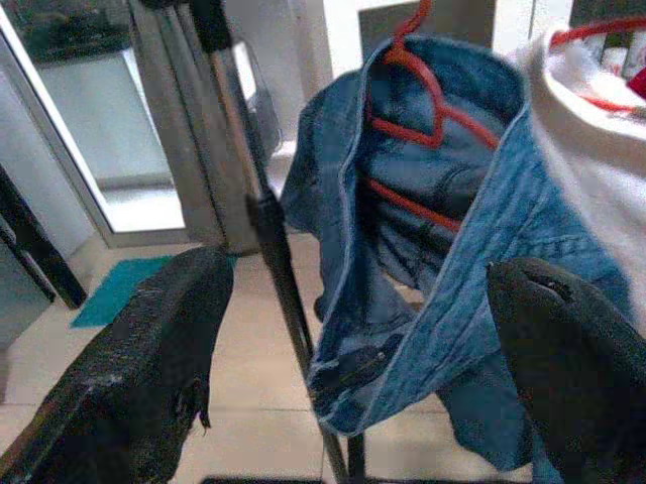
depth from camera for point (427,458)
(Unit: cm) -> Point (427,458) sits about 85.0 centimeters away.
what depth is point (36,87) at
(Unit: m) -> Point (36,87) sits about 1.211 meters away.
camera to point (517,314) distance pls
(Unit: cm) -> Point (517,314) sits about 9.0 centimeters away.
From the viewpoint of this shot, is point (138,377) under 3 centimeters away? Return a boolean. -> False
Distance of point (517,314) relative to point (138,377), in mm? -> They're about 75 millimeters apart.
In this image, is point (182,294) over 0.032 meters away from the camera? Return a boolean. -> True
